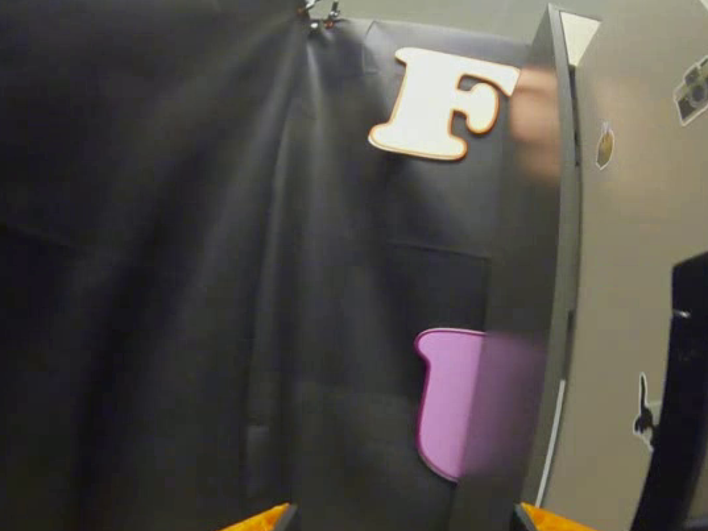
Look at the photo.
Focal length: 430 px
i need the depth for point (545, 203)
No need to be exact. Don't use digits.
=> forty centimetres
i need the depth for point (542, 344)
No need to be exact. Don't use digits.
=> thirty-three centimetres
i need the depth for point (327, 144)
No need to be exact. Don't use digits.
=> seventy-seven centimetres
i need the depth for point (430, 153)
No need to be exact. Don't use digits.
=> seventy-three centimetres
i need the depth for point (274, 207)
No need to be exact. Don't use digits.
=> seventy centimetres
i need the depth for point (410, 507)
No need to be exact. Don't use digits.
=> sixty-one centimetres
